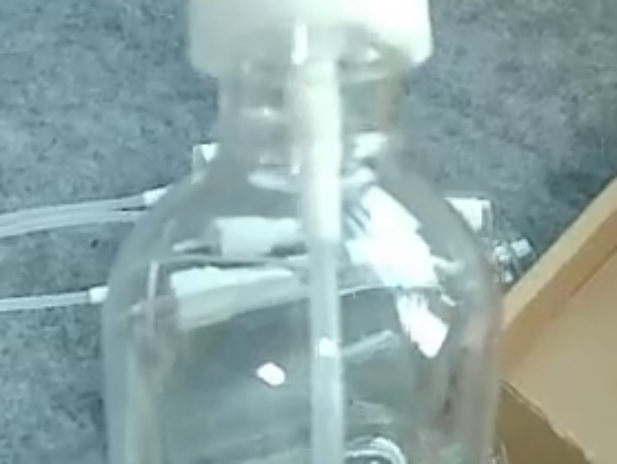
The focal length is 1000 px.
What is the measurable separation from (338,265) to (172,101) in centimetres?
21.5

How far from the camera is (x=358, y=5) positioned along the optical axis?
0.354 feet

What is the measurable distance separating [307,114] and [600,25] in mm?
277

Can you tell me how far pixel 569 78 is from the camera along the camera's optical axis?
13.45 inches

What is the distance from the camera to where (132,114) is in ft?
1.025

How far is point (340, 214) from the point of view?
11.1 centimetres

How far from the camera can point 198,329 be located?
113mm

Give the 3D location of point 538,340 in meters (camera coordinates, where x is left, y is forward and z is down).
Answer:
(-0.064, 0.274, 0.030)

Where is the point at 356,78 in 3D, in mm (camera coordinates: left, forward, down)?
(-5, 111, -17)

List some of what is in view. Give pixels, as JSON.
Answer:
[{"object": "clear bottle", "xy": [302, 420]}]

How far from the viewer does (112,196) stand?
11.54 inches

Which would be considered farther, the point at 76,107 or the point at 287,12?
the point at 76,107

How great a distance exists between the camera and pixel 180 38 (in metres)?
0.334

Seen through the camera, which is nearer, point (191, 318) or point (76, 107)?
point (191, 318)

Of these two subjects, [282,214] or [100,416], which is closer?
[282,214]

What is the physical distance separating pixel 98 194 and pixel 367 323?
0.636 feet

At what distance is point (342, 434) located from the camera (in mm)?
114

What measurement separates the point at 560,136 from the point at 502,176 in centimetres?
2.8
